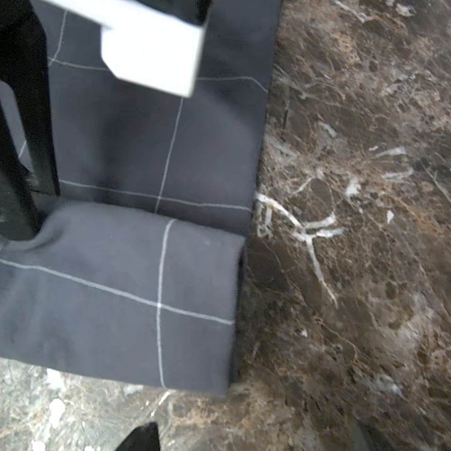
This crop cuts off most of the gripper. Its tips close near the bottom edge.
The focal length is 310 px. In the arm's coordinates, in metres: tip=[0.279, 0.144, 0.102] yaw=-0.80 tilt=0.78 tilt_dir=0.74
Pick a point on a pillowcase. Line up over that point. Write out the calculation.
Pillowcase: at (98, 301)
Spot straight below the gripper: (247, 403)
Offset right in the image ~ -0.078 m
Offset up in the image ~ 0.049 m
Image right, in the arm's axes = (cos(yaw), sin(yaw)) = (cos(-0.80), sin(-0.80)) = (0.697, -0.717)
Image up, in the arm's axes = (-sin(yaw), cos(yaw)) = (0.717, 0.697)
Move = offset right * image right + offset up * image up = -0.078 * (0.697, -0.717) + 0.049 * (0.717, 0.697) = (-0.019, 0.090) m
Goal = tip + move = (0.279, 0.144) + (-0.019, 0.090) = (0.260, 0.234) m
Length of the move = sqrt((-0.019)**2 + 0.090**2) = 0.092 m
Lined up to begin with (within 0.02 m)? 0.092 >= 0.02, so no
